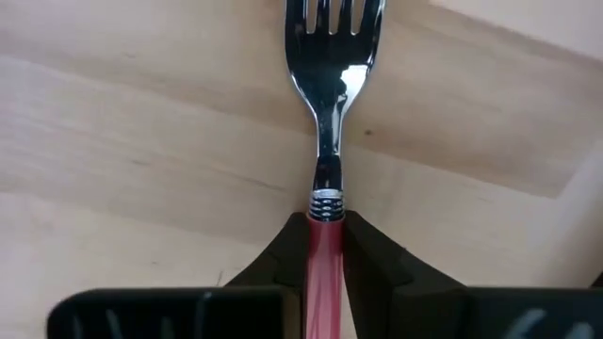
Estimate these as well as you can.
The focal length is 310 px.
The spot at pixel <39, 47> is at a depth of 8 centimeters.
The camera's distance to the red fork at <324, 141> comes out to 8 centimeters.
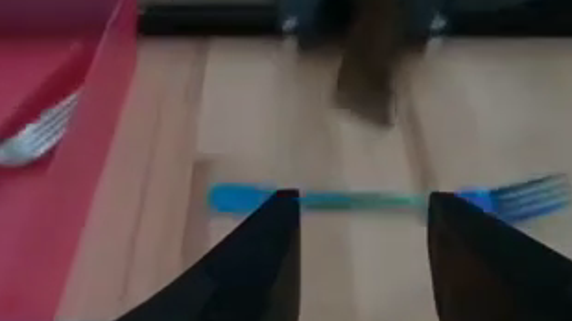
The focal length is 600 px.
The blue-handled fork at <375, 198> is at a depth of 35 centimeters.
The camera's distance to the spot at pixel <347, 161> comes out to 37 centimeters.
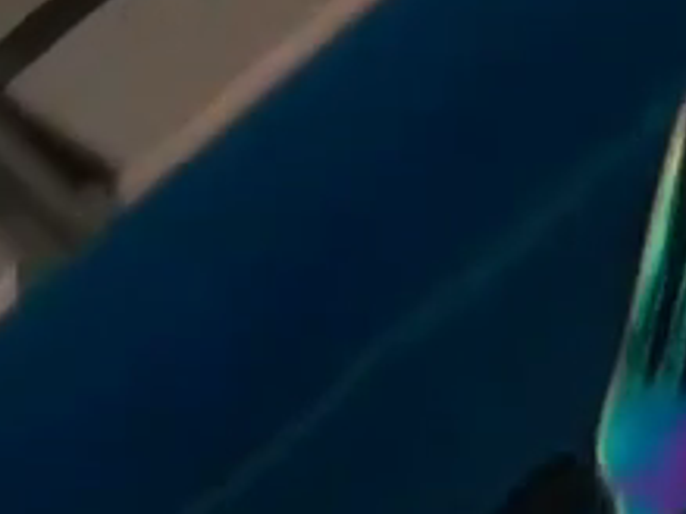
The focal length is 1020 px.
The iridescent-tined blue fork at <678, 343> is at a depth of 17 centimeters.
The camera's distance to the spot at pixel <333, 73> comes out to 15 centimeters.
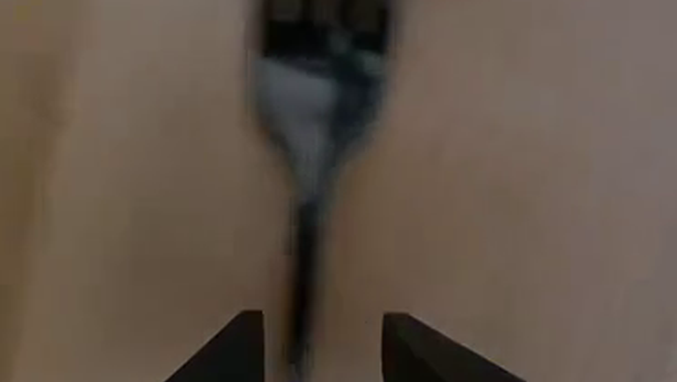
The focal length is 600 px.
The silver-tined fork at <310, 96> is at a depth of 12 centimeters.
The camera's distance to the spot at pixel <285, 226> comes out to 12 centimeters.
